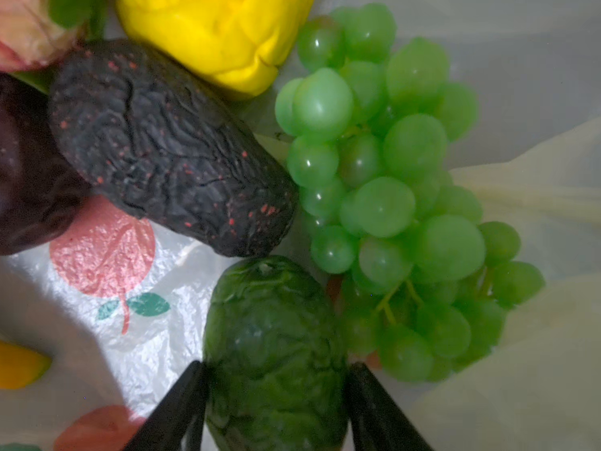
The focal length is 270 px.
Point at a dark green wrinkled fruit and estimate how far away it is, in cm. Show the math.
Location: (272, 324)
Edges: (202, 357), (347, 357)
Size in the image = 347 − 202 = 145 px
Actual size ≈ 4.9 cm
Depth = focal length × actual size ÷ size in the image = 270 × 4.9 ÷ 145 = 9.1 cm
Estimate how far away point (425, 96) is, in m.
0.084
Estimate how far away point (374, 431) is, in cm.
6.9
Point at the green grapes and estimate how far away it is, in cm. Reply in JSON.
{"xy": [390, 187], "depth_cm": 8.3}
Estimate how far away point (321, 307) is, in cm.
9.4
